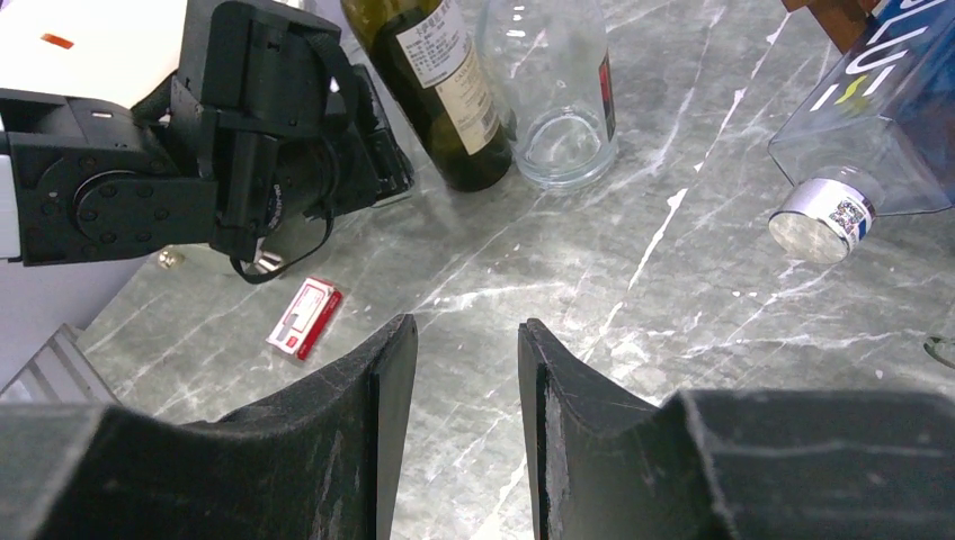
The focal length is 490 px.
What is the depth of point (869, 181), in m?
0.202
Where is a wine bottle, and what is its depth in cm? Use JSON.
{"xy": [412, 34], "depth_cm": 31.6}
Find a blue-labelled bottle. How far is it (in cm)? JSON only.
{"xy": [864, 143], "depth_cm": 19.9}
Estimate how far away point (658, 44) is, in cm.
48.3
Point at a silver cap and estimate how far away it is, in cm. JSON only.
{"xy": [820, 224], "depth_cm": 20.1}
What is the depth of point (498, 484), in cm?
33.9
